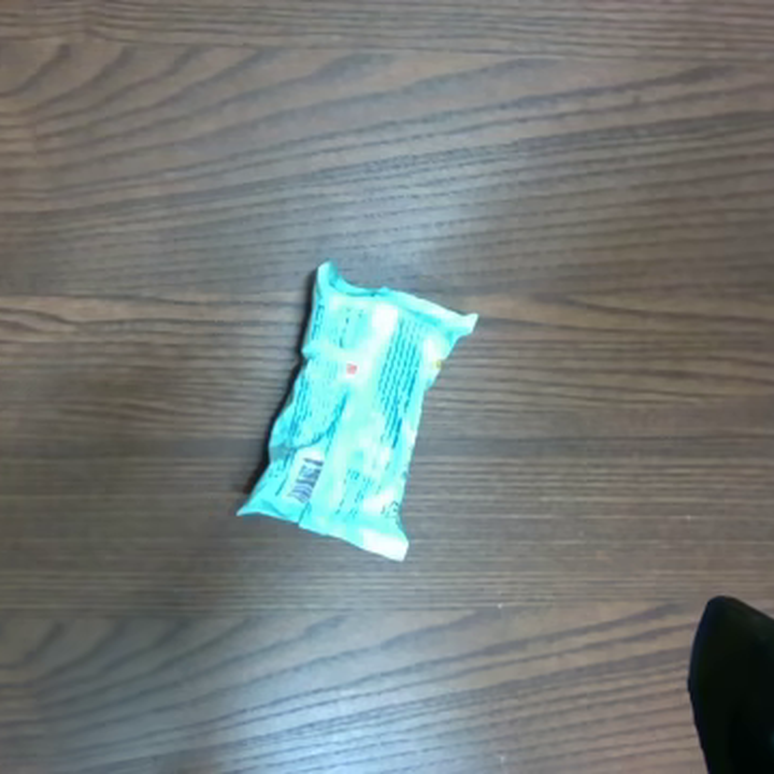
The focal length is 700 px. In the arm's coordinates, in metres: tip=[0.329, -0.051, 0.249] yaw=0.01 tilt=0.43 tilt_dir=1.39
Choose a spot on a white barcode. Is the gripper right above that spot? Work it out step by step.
White barcode: pixel (308, 471)
Spot straight below the gripper: (267, 442)
Error right in the image ~ 0.019 m
Error up in the image ~ -0.012 m
Image right, in the arm's axes = (cos(yaw), sin(yaw)) = (cos(0.01), sin(0.01)) = (1.000, 0.010)
Image up, in the arm's axes = (-sin(yaw), cos(yaw)) = (-0.010, 1.000)
Move = error right * image right + error up * image up = 0.019 * (1.000, 0.010) + (-0.012) * (-0.010, 1.000) = (0.019, -0.012) m
Goal = tip + move = (0.329, -0.051) + (0.019, -0.012) = (0.348, -0.063) m
Distance to move = sqrt(0.019**2 + (-0.012)**2) = 0.022 m
Lined up (within 0.02 m)? 0.022 >= 0.02, so no
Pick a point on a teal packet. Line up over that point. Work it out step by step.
Teal packet: pixel (381, 340)
Spot straight below the gripper: (267, 442)
Error right in the image ~ 0.052 m
Error up in the image ~ 0.049 m
Image right, in the arm's axes = (cos(yaw), sin(yaw)) = (cos(0.01), sin(0.01)) = (1.000, 0.010)
Image up, in the arm's axes = (-sin(yaw), cos(yaw)) = (-0.010, 1.000)
Move = error right * image right + error up * image up = 0.052 * (1.000, 0.010) + 0.049 * (-0.010, 1.000) = (0.052, 0.050) m
Goal = tip + move = (0.329, -0.051) + (0.052, 0.050) = (0.381, -0.001) m
Distance to move = sqrt(0.052**2 + 0.050**2) = 0.072 m
Lined up to begin with (within 0.02 m)? 0.072 >= 0.02, so no
